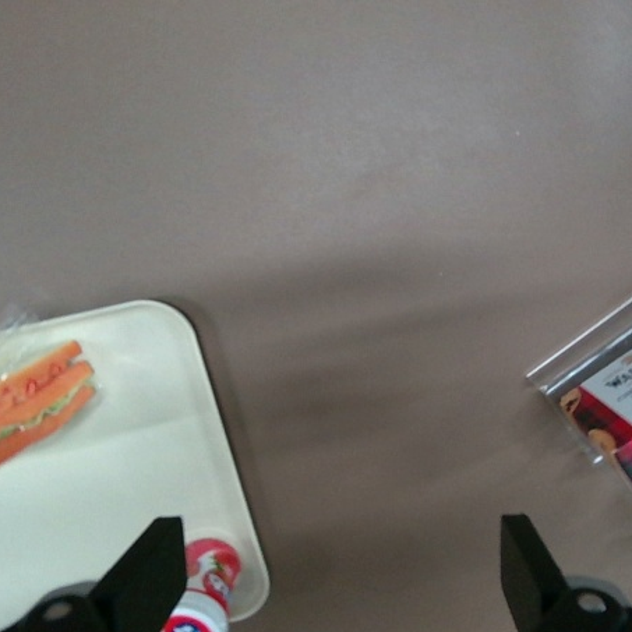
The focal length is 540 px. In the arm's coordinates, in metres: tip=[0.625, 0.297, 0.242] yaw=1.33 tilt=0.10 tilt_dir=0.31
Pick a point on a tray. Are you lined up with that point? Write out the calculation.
Tray: pixel (48, 522)
Where the gripper would land: (352, 337)
Error right in the image: about -0.239 m
Error up in the image: about -0.137 m
Image right, in the arm's axes = (cos(yaw), sin(yaw)) = (cos(1.33), sin(1.33)) = (0.238, 0.971)
Image up, in the arm's axes = (-sin(yaw), cos(yaw)) = (-0.971, 0.238)
Move = error right * image right + error up * image up = -0.239 * (0.238, 0.971) + (-0.137) * (-0.971, 0.238) = (0.076, -0.265) m
Target = tip + move = (0.625, 0.297) + (0.076, -0.265) = (0.701, 0.032) m
Length of the move = sqrt(0.076^2 + (-0.265)^2) = 0.276 m
Lined up (within 0.02 m)? 0.276 >= 0.02, so no
